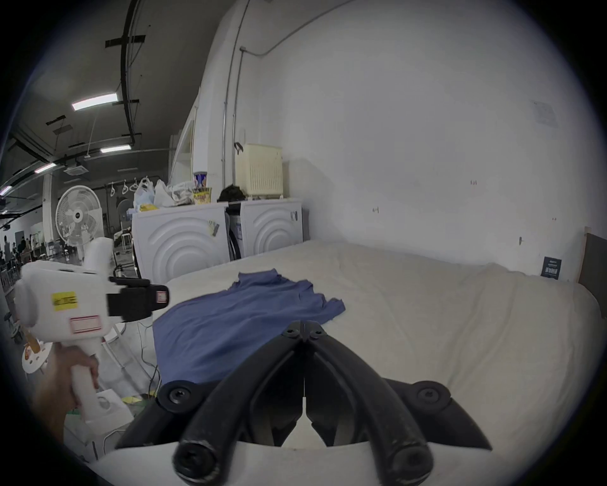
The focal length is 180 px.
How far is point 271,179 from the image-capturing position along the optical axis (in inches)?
58.54

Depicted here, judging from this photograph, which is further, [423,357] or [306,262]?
[306,262]

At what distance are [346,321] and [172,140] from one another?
301.54 inches

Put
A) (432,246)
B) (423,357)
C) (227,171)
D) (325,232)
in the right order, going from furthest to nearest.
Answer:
1. (227,171)
2. (325,232)
3. (432,246)
4. (423,357)

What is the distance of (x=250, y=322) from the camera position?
15.91 inches

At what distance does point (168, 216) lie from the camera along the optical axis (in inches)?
30.11

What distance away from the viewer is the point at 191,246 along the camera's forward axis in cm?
87.9

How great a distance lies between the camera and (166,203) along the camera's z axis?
2.845 ft

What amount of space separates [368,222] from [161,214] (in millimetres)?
1275

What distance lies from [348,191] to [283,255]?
687mm

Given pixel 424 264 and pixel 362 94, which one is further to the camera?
pixel 362 94

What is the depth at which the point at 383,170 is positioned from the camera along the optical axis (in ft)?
3.446

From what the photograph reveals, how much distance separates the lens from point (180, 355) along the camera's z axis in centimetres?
30.1

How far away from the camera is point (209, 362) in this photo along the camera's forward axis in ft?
0.950

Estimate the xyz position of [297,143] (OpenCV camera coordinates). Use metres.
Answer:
(-0.053, -0.945, 1.542)

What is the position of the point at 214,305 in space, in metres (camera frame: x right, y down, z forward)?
(-0.284, 0.198, 0.509)

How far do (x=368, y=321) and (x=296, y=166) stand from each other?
5.014 ft

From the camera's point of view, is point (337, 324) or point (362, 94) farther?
point (362, 94)

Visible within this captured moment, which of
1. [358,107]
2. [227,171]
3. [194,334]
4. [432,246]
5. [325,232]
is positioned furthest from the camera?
[227,171]

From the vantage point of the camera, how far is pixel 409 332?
0.346 meters

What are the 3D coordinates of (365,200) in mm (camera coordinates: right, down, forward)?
(434, -300, 1188)

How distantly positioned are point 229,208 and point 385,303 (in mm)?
1049

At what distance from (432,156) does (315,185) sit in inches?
37.16
